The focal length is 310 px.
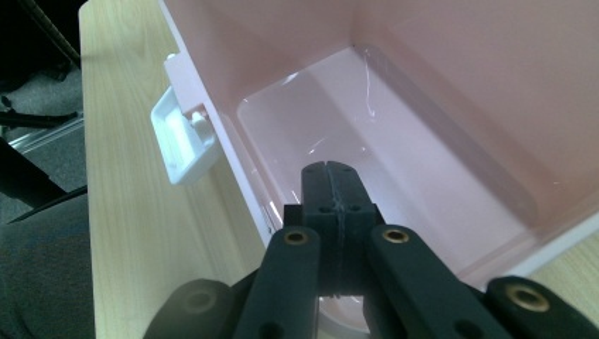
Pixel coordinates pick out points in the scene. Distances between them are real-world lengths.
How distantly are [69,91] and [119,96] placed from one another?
1.26 m

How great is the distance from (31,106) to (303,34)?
1.51 metres

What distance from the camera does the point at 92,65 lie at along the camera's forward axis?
33.9 centimetres

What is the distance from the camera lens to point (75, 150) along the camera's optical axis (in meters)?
1.10

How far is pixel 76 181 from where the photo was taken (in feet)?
3.40

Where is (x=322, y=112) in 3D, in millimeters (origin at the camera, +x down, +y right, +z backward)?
(-47, 20, -252)

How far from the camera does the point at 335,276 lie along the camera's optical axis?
0.08 m

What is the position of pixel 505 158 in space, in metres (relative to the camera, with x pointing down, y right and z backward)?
(-0.007, 0.140, -0.208)

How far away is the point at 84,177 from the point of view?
103.8cm

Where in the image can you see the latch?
(184,137)

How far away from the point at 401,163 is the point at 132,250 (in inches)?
8.16

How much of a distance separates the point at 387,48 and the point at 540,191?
0.16 metres

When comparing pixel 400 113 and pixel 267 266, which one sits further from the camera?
pixel 400 113

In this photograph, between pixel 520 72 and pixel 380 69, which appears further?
pixel 380 69

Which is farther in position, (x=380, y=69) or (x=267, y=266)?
(x=380, y=69)

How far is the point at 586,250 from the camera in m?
0.18

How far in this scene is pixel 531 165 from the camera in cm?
19.8

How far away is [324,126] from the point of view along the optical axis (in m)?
0.25
